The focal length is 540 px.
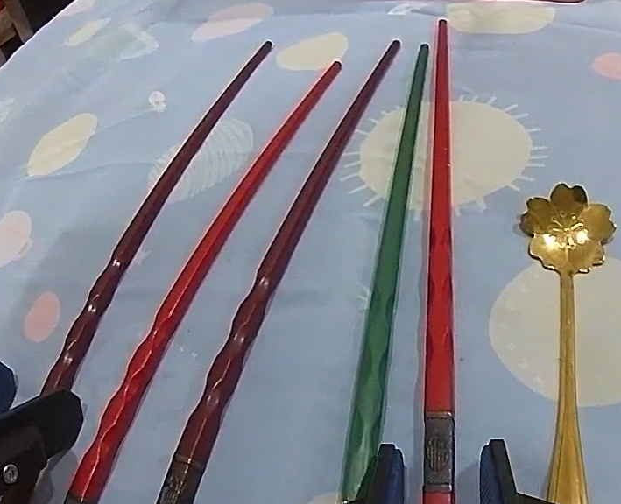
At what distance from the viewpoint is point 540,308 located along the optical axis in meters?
0.138

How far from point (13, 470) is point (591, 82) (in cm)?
24.2

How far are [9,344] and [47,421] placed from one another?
6.2 centimetres

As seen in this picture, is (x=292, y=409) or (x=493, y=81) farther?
(x=493, y=81)

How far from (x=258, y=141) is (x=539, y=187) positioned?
11.0cm

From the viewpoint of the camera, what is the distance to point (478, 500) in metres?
0.110

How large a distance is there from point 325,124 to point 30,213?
0.145 metres

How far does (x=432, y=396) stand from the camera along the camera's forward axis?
12.8cm

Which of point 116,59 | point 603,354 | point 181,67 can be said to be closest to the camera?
point 603,354

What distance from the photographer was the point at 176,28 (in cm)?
31.9

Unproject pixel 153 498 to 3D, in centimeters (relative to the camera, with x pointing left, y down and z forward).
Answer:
(4.5, 6.3, 13.2)

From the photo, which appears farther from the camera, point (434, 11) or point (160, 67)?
point (160, 67)

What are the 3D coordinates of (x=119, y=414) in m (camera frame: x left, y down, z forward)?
(0.058, 0.045, 0.150)

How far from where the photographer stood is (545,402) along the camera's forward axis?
0.398 feet

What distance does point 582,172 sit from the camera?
0.166 metres

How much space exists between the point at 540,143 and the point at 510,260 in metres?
0.055

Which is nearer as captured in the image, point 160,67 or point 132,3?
point 160,67

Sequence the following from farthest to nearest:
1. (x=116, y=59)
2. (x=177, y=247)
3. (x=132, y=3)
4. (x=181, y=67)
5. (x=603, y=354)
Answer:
1. (x=132, y=3)
2. (x=116, y=59)
3. (x=181, y=67)
4. (x=177, y=247)
5. (x=603, y=354)

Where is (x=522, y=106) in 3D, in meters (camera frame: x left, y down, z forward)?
(-0.079, -0.059, 0.194)

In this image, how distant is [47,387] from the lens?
0.166 m

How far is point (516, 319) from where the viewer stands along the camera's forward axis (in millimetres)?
138

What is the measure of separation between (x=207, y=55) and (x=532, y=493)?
262 millimetres

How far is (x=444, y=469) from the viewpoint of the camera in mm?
115
